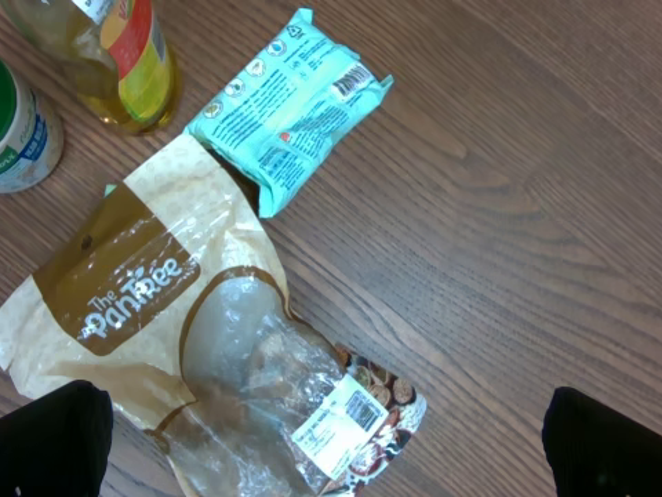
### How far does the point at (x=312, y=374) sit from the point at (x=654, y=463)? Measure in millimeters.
201 millimetres

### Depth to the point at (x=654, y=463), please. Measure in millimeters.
67 millimetres

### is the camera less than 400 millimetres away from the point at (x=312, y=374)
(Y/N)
Y

